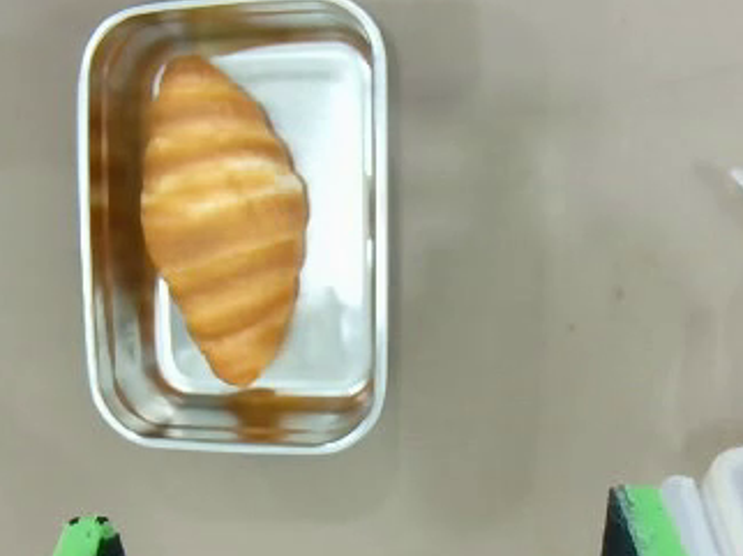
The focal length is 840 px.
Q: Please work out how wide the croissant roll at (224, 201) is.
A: ~7.0 centimeters
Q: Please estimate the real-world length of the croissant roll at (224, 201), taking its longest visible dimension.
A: ~13.5 centimeters
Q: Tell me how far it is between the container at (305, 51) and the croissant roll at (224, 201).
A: ~8.5 centimeters
